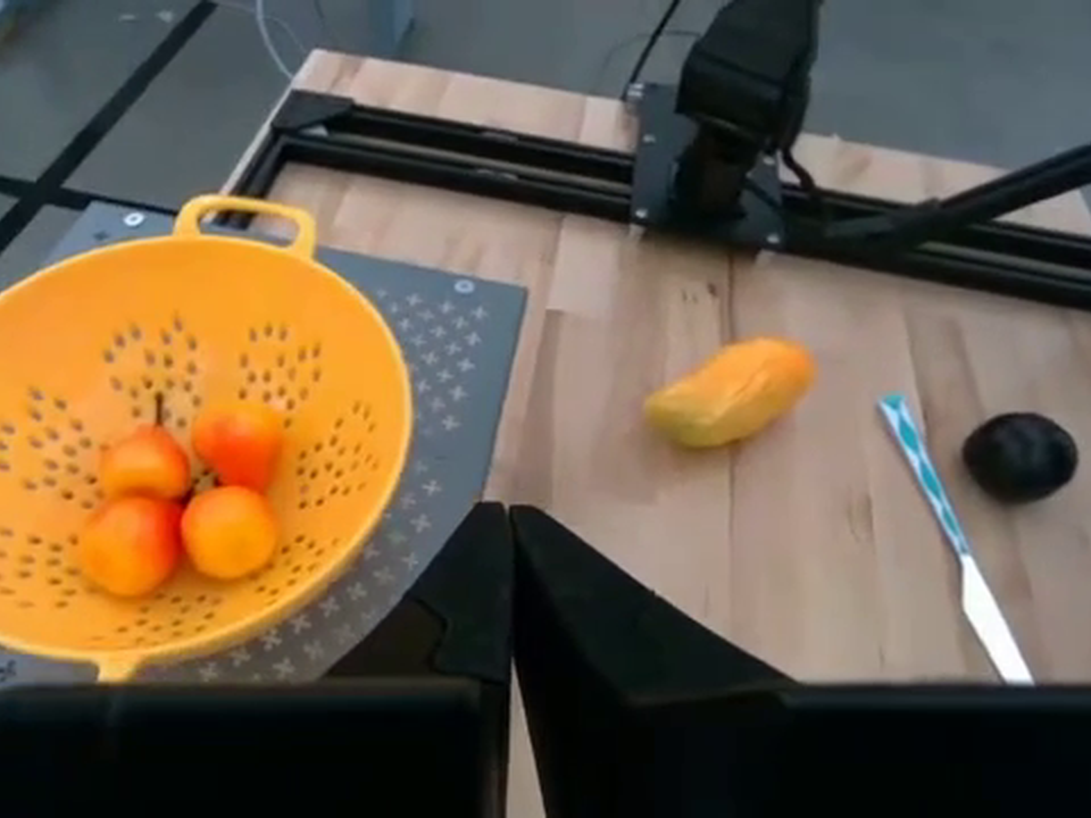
If an opening were sized for the orange-red round fruit at pixel (232, 530) but the yellow perforated bowl at pixel (192, 316) needed to pass through, would it be too wide or too narrow?
Options: too narrow | too wide
too narrow
Would the orange-red round fruit at pixel (232, 530) take up more room on the table than the yellow perforated bowl at pixel (192, 316)?
Options: no | yes
no
